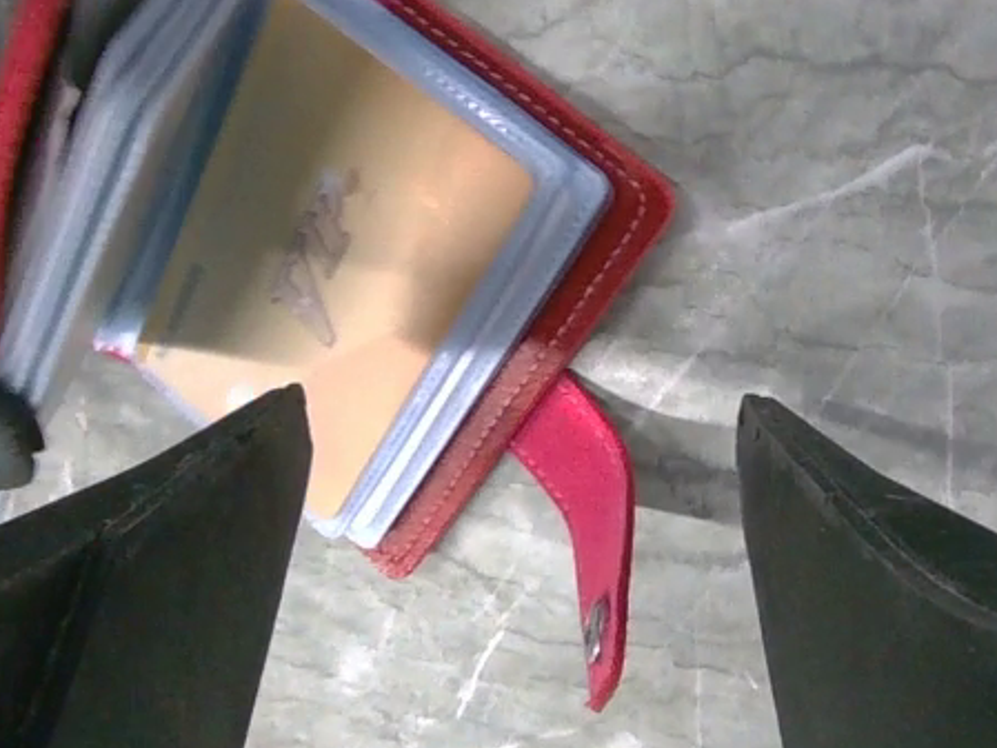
1. How much do the fingers need to go left or right to get in line with the gold-brown card at x=358, y=203 (centimeters)? Round it.
left 3 centimetres
2. Along the gripper's forward direction, how far do the fingertips have left to the gold-brown card at x=358, y=203 (centimeters)? Round it.
4 centimetres
3. how far to the red card holder at x=534, y=418 from the fingertips
I need it in centimeters. Round it.
3 centimetres
